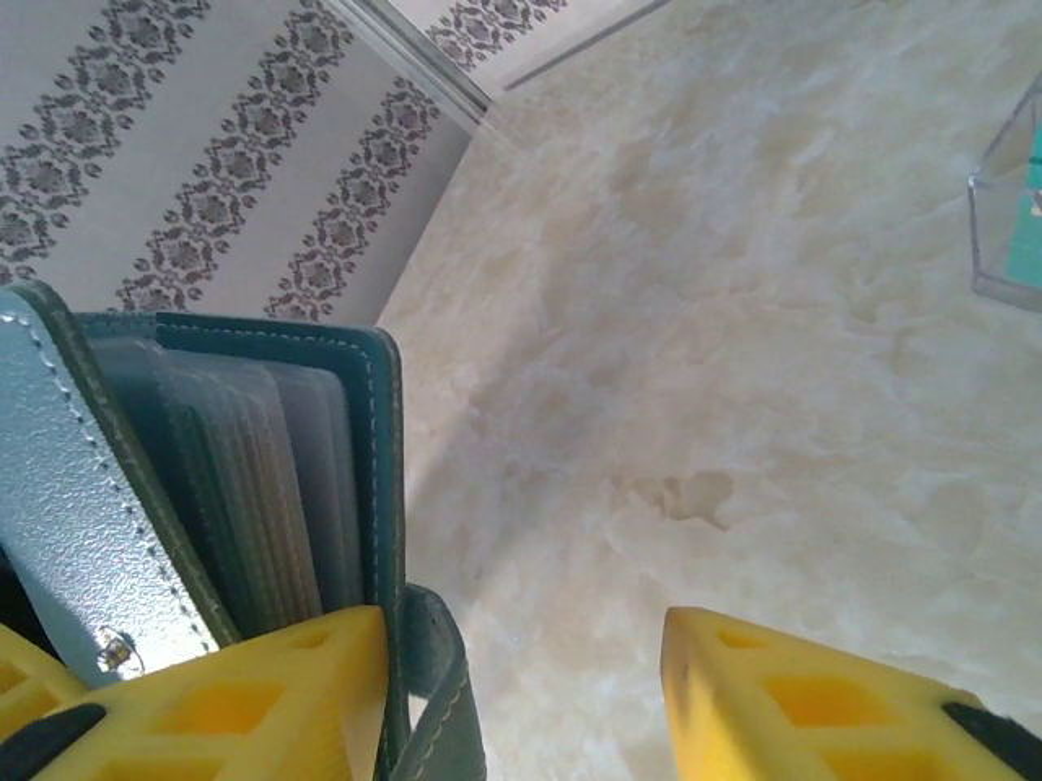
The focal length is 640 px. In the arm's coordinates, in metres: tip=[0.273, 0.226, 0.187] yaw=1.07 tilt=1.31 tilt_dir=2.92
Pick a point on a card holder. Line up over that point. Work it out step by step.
Card holder: at (95, 541)
Spot straight below the gripper: below the image
Error right in the image ≈ -0.023 m
Error up in the image ≈ 0.004 m
Image right, in the arm's axes = (cos(yaw), sin(yaw)) = (cos(1.07), sin(1.07)) = (0.480, 0.877)
Image up, in the arm's axes = (-sin(yaw), cos(yaw)) = (-0.877, 0.480)
Move = error right × image right + error up × image up = -0.023 × (0.480, 0.877) + 0.004 × (-0.877, 0.480) = (-0.015, -0.018) m
Goal = tip + move = (0.273, 0.226) + (-0.015, -0.018) = (0.258, 0.208) m
Distance to move = √((-0.015)² + (-0.018)²) = 0.023 m
Already lined up (within 0.02 m)? 0.023 ≥ 0.02, so no
